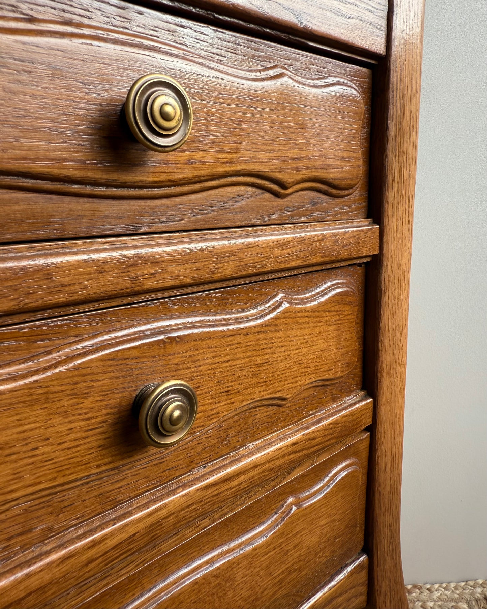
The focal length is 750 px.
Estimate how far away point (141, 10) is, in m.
0.34
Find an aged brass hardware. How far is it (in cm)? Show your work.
Location: (159, 113)
Edges: (145, 75), (172, 150)
Size in the image = √((172 − 145)² + (150 − 75)²) = 80 px
Real size ≈ 3.5 cm
Depth = focal length × real size / size in the image = 750 × 3.5 / 80 = 32.8 cm
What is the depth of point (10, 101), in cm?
30.6
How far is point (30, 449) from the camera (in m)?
0.33
